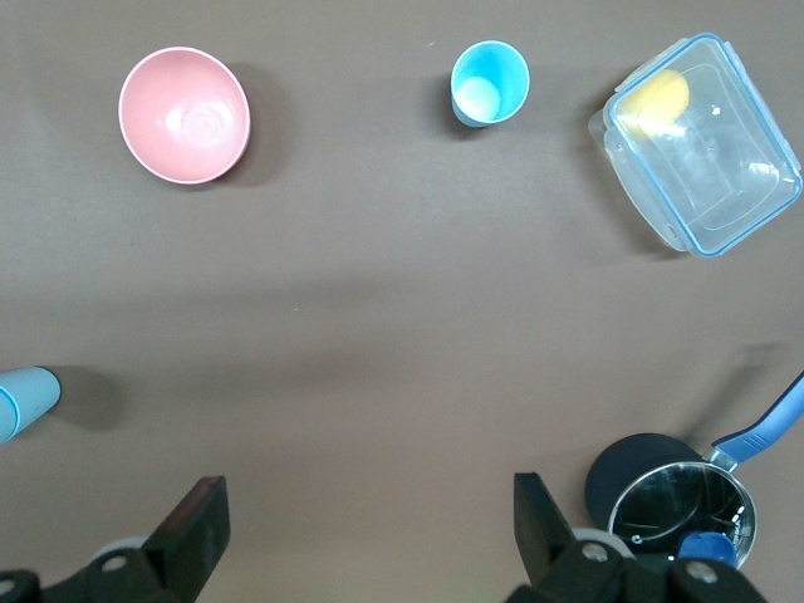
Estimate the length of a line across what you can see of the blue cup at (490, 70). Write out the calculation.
True span ≈ 8.5 cm
Endpoints: (490, 40), (490, 123)
Span in pixels = 123 − 40 = 83 px
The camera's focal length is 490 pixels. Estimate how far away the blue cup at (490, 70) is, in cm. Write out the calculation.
Distance = focal length × true span / span in pixels = 490 × 8.5 / 83 = 50.2 cm
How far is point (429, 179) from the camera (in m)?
0.556
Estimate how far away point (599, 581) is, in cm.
9.5
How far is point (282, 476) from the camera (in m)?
0.619
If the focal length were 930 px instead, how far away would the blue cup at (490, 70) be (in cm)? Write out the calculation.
Distance = focal length × true span / span in pixels = 930 × 8.5 / 83 = 95.2 cm
